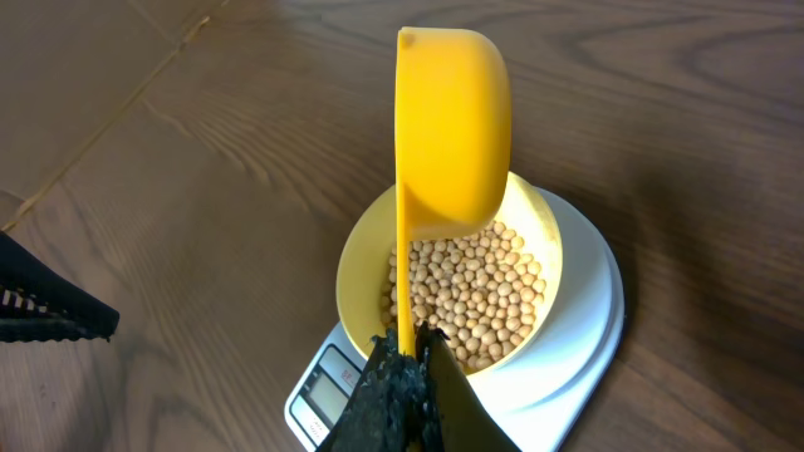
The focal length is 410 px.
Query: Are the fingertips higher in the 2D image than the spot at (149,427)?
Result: Yes.
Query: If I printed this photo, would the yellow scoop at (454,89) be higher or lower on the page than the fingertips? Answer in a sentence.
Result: The yellow scoop at (454,89) is higher in the photo.
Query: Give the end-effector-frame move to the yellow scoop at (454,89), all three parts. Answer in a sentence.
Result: I'd say 1.4 cm to the right, 5.9 cm up and 3.6 cm forward.
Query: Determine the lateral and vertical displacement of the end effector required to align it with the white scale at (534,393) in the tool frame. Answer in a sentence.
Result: Translate 6.7 cm to the right and 8.8 cm down.
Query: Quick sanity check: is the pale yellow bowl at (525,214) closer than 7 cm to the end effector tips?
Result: No.
